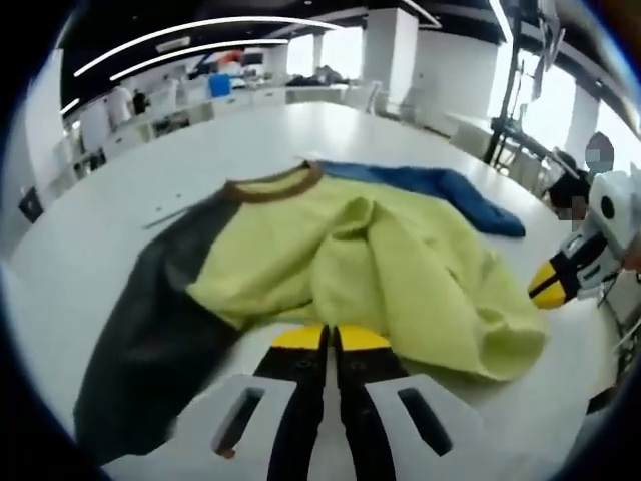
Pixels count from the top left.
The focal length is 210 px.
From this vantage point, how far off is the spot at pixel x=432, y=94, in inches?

The depth is 127.8 in.

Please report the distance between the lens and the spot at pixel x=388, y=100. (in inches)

Depth: 117.6 in.

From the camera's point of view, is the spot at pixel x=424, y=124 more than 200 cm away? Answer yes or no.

Yes.

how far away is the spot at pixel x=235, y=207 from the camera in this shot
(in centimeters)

Close to 21.7 cm.

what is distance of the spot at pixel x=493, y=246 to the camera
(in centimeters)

I'd estimate 20.6 cm.

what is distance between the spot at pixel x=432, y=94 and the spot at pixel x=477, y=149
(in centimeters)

About 291.8 cm apart.

